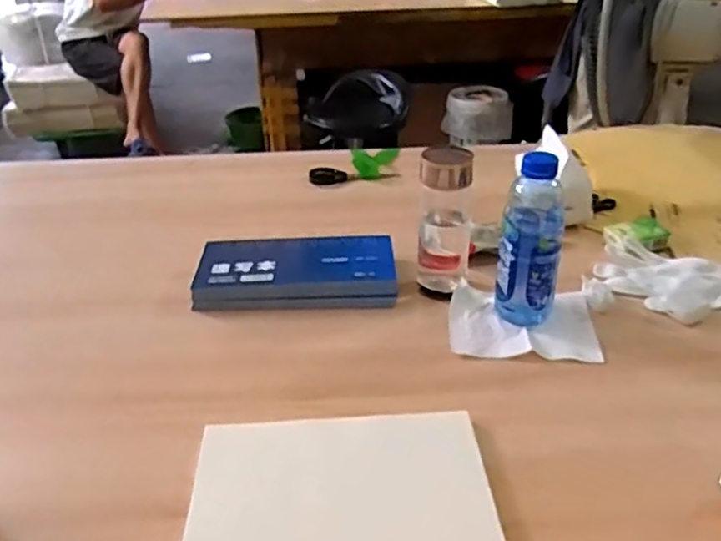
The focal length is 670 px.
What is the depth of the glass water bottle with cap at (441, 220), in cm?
83.7
